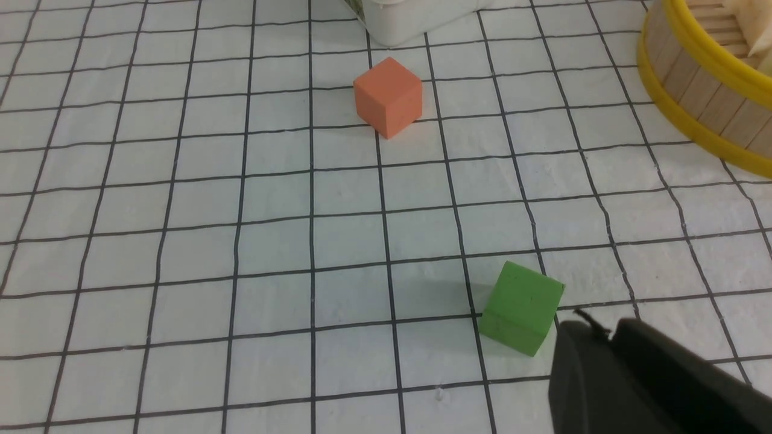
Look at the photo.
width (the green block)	35 millimeters.
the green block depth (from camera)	290 millimeters.
